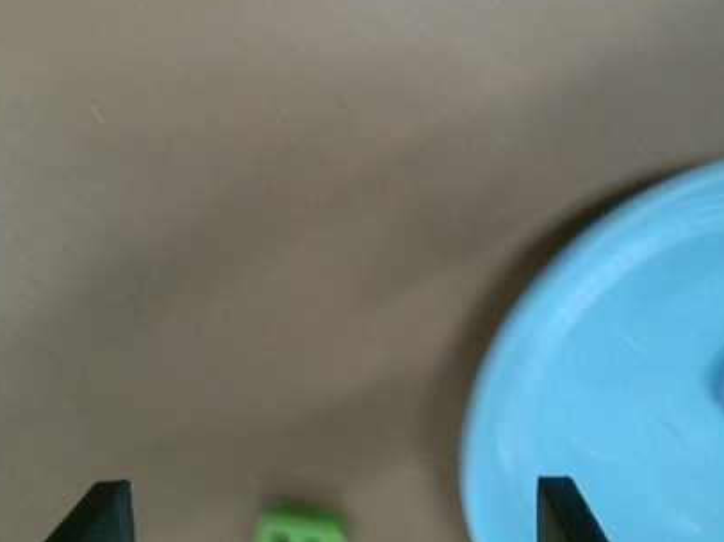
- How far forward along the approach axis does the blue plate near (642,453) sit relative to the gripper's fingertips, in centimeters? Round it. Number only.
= 8
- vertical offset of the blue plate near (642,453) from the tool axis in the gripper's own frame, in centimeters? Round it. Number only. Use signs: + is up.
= -3
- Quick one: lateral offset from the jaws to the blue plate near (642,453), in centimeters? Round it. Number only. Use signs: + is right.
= +11
